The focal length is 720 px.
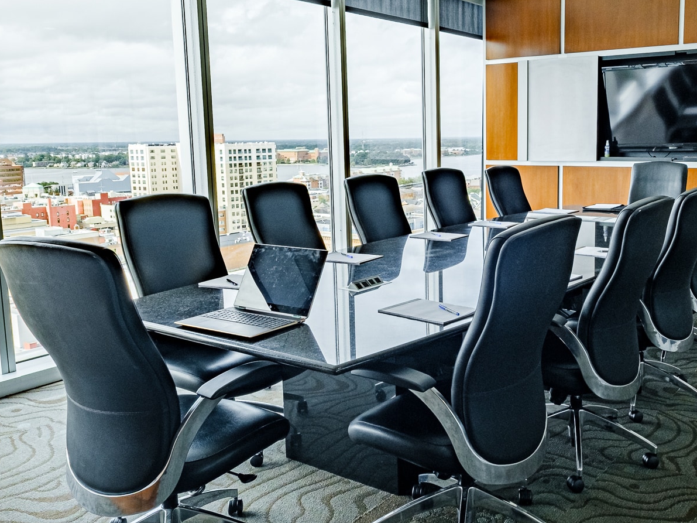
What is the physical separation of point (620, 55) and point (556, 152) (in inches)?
47.3

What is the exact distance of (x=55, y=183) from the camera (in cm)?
446

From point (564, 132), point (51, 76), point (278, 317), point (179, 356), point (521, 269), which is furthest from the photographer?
point (564, 132)

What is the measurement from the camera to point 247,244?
4.21 m

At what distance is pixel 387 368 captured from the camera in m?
2.07

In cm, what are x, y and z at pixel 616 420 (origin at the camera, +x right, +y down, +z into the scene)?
(129, 76, 346)

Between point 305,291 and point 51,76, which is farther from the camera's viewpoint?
point 51,76

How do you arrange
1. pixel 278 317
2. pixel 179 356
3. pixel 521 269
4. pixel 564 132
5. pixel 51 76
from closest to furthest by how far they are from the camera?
pixel 521 269 → pixel 278 317 → pixel 179 356 → pixel 51 76 → pixel 564 132

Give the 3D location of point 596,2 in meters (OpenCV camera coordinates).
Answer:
(2.61, -2.72, 7.41)

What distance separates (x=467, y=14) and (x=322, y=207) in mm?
3132

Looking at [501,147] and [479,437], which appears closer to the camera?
[479,437]

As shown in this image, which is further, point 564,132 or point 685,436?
point 564,132

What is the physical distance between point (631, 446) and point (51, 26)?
13.0 ft

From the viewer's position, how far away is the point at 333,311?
253cm

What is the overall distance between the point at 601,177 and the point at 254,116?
4022 millimetres

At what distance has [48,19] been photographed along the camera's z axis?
433 centimetres

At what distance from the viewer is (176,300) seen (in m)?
2.88

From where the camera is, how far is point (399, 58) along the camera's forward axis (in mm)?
7305

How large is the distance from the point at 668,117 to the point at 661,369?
4.00 meters

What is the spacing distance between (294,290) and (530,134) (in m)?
5.87

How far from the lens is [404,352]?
2086 millimetres

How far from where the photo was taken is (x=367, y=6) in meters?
6.67

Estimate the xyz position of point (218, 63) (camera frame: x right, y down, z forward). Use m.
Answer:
(-0.94, -1.45, 5.23)
